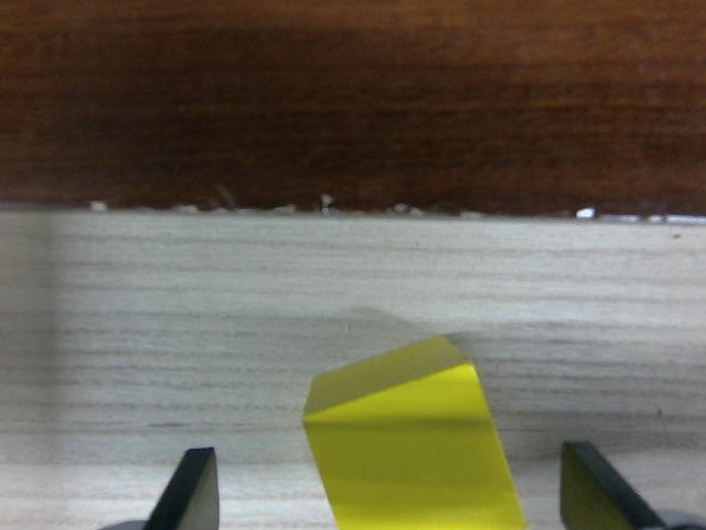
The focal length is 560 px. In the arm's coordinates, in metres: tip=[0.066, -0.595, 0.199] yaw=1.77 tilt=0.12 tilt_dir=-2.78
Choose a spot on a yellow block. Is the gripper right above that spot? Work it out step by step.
Yellow block: at (417, 454)
Going straight down, the gripper lands at: (384, 456)
Error right in the picture ≈ 0.007 m
Error up in the picture ≈ 0.007 m
Picture right, in the arm's axes = (cos(yaw), sin(yaw)) = (cos(1.77), sin(1.77)) = (-0.198, 0.980)
Picture up, in the arm's axes = (-sin(yaw), cos(yaw)) = (-0.980, -0.198)
Move = error right × picture right + error up × picture up = 0.007 × (-0.198, 0.980) + 0.007 × (-0.980, -0.198) = (-0.008, 0.005) m
Target = tip + move = (0.066, -0.595) + (-0.008, 0.005) = (0.058, -0.590) m
Distance to move = √((-0.008)² + 0.005²) = 0.009 m
Lined up (within 0.02 m)? 0.009 < 0.02, so yes
